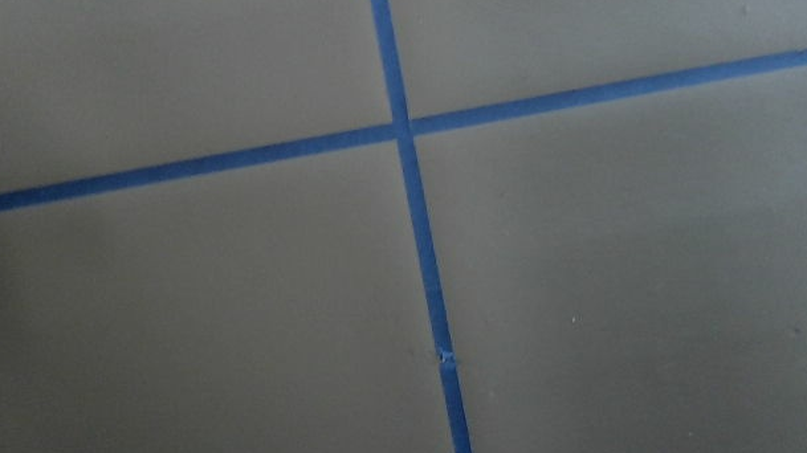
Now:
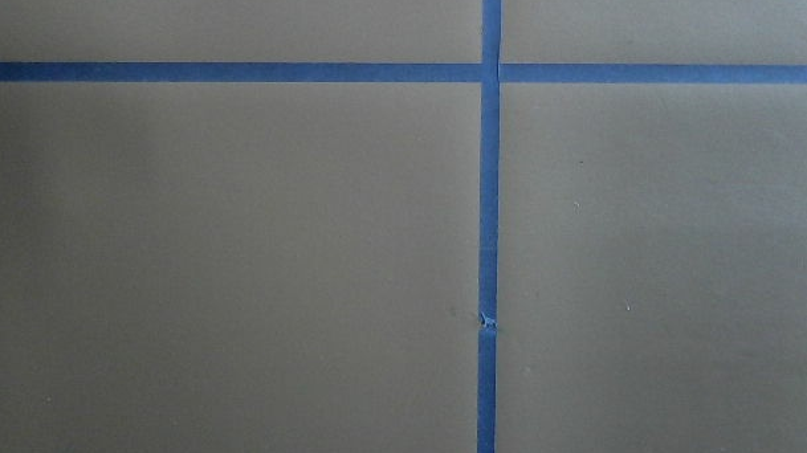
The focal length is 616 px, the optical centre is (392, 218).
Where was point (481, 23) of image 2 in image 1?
[386, 86]
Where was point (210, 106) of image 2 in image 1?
[152, 207]
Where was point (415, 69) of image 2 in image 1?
[334, 139]
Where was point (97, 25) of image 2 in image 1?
[36, 153]
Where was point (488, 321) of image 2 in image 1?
[446, 355]
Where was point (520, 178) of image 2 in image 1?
[449, 219]
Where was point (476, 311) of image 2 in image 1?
[433, 348]
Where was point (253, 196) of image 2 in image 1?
[207, 282]
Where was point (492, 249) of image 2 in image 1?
[436, 289]
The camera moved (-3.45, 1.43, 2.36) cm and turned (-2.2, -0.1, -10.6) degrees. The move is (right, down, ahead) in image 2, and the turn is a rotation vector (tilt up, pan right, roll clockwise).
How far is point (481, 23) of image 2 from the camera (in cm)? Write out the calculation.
Same point in image 1: (386, 86)
Lens distortion: small
Without the rotation = (386, 86) rotated by (2.2, 0.1, 10.6) degrees = (414, 62)
Disparity in x = 414 - 481 = -67 px
Pixels from centre = 414 - 392 = 22 px
Depth = (focal length * move right - pixels from centre * move ahead) / disparity = (616 * (-3.45) - 22 * 2.36) / (-67) = (-2125.2 - 51.92) / (-67) = -2177.12 / (-67) = 32.5 cm
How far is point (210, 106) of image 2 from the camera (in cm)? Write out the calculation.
Same point in image 1: (152, 207)
Lens distortion: small
Without the rotation = (152, 207) rotated by (2.2, 0.1, 10.6) degrees = (161, 139)
Disparity in x = 161 - 210 = -49 px
Pixels from centre = 161 - 392 = -231 px
Depth = (focal length * move right - pixels from centre * move ahead) / disparity = (616 * (-3.45) - (-231) * 2.36) / (-49) = (-2125.2 - (-545.16)) / (-49) = -1580.04 / (-49) = 32.2 cm
